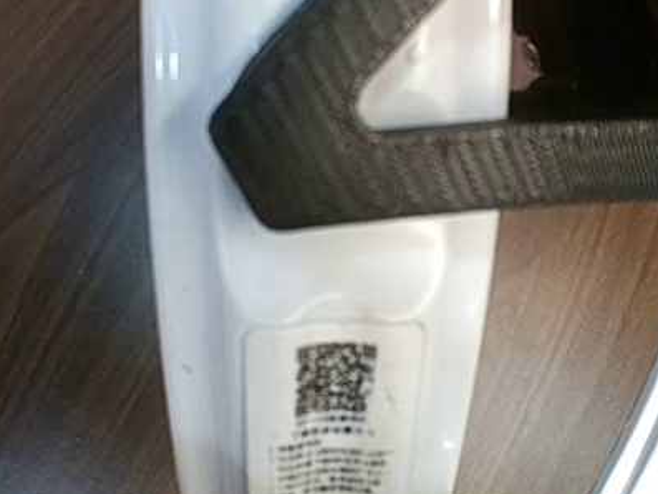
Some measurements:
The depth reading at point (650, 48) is 7 cm.
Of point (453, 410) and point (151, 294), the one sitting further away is point (151, 294).
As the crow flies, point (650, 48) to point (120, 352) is 20 cm.
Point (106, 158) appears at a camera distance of 22 cm.
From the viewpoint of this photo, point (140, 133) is 22 cm away.
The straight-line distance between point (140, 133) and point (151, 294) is 7 cm.
